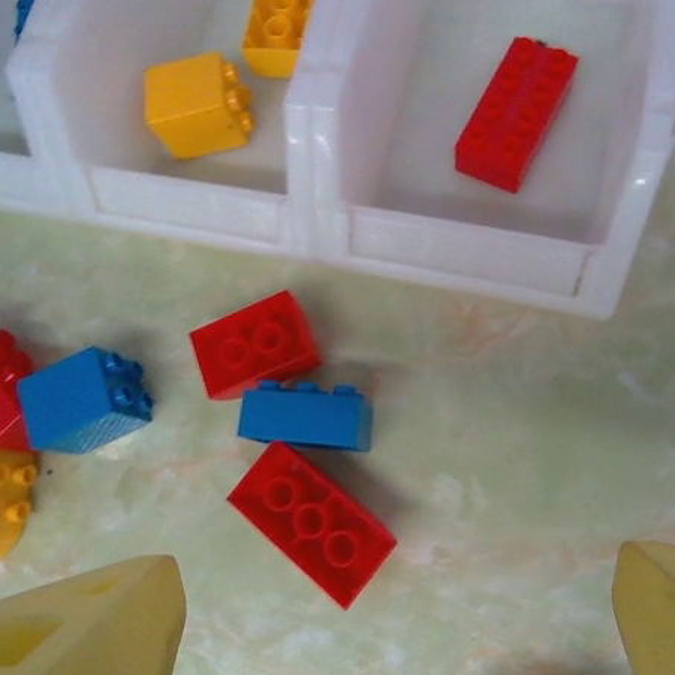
How far is the yellow brick @ 196,99 laterally from where the fingertips are (mm)? Answer: Left: 89 mm.
how far is the blue brick @ 87,400 away from the gripper tips
Answer in mm. Answer: 197 mm.
Camera frame question: should the TCP go up or down to point at the yellow brick @ 196,99? Answer: Up.
